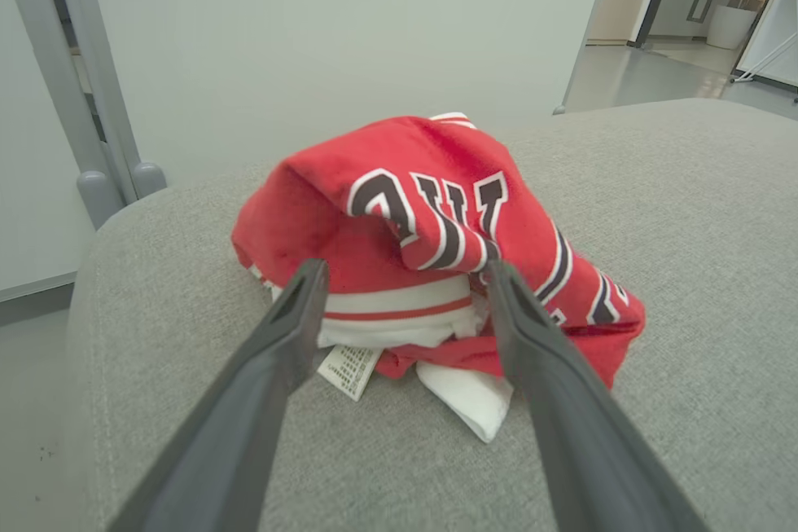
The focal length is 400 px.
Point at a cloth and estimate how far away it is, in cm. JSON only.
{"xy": [401, 200], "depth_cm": 12.1}
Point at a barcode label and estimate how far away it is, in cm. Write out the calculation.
Location: (346, 367)
Edge pixels: (326, 356), (369, 376)
Apparent size = √((369 − 326)² + (376 − 356)²) = 47 px
Actual size ≈ 2.4 cm
Distance = focal length × actual size / apparent size = 400 × 2.4 / 47 = 20.4 cm
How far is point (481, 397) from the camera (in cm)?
16.8
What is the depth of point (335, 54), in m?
0.644
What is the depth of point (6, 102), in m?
0.467
